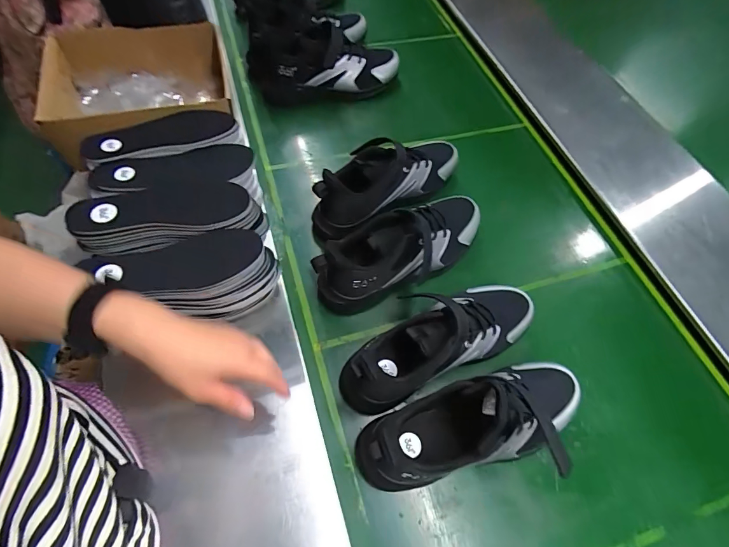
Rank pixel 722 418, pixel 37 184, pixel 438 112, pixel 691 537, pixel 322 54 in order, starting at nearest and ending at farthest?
pixel 691 537 → pixel 722 418 → pixel 322 54 → pixel 438 112 → pixel 37 184

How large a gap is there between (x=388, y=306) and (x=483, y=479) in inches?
10.44

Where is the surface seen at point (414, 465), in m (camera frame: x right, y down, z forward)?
(0.050, 0.194, 0.371)

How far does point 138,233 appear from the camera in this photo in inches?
17.27

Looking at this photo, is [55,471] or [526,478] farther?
[526,478]

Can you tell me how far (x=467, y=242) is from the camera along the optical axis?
0.569 meters

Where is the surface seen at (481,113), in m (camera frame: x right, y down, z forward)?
(0.247, -0.339, 0.780)

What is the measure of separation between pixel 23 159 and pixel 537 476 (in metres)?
1.757

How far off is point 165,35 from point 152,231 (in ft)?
1.391

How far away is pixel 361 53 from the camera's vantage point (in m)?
0.701

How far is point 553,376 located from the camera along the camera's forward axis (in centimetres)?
46.3

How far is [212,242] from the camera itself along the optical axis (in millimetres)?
451

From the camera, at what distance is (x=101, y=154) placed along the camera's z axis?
0.485m

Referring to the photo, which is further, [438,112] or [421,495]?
[438,112]

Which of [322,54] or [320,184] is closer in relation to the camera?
[320,184]

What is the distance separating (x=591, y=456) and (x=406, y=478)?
0.832ft

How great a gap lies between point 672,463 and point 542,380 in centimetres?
20.7

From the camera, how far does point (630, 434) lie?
0.491 metres

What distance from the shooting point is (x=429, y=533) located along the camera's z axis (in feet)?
1.370

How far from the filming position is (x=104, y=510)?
259 millimetres

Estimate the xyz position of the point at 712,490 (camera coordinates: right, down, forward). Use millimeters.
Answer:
(432, 269, 456)

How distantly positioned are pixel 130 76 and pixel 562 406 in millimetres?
834

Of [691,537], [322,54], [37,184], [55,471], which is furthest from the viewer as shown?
[37,184]
